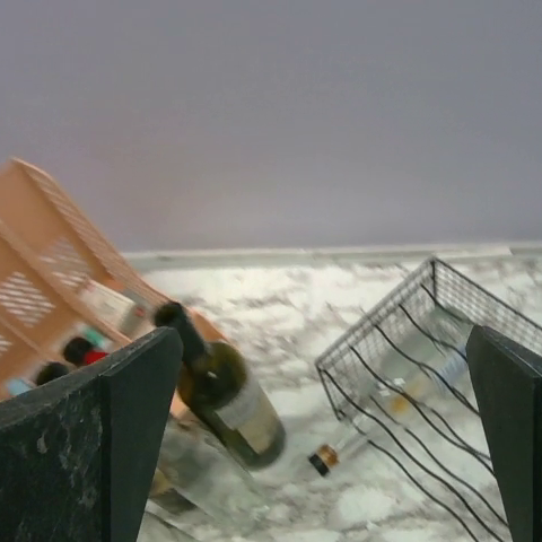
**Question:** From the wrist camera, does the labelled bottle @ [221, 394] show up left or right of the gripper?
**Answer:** left

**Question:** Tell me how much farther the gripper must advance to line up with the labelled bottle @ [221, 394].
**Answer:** 13.7 cm

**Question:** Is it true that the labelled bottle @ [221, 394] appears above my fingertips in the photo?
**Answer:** no

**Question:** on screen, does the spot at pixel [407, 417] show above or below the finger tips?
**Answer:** below

